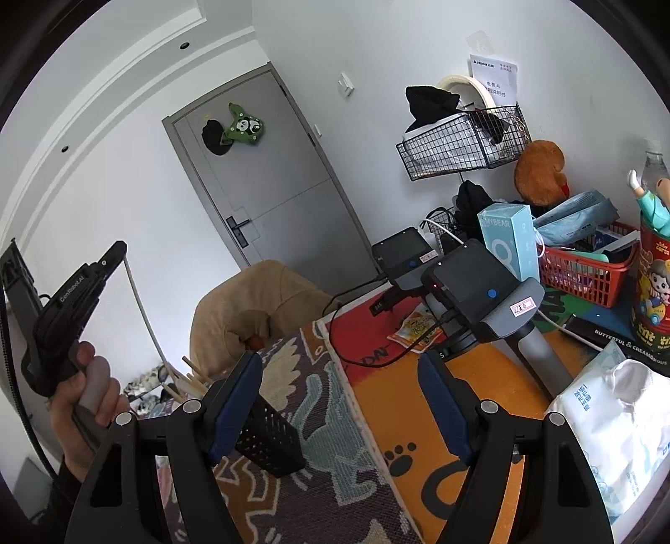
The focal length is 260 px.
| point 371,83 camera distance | 63 cm |
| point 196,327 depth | 76 cm |
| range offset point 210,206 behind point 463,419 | 144 cm |
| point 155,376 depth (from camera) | 152 cm |
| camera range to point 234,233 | 160 cm |
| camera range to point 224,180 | 148 cm |
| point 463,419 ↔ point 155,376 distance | 214 cm |
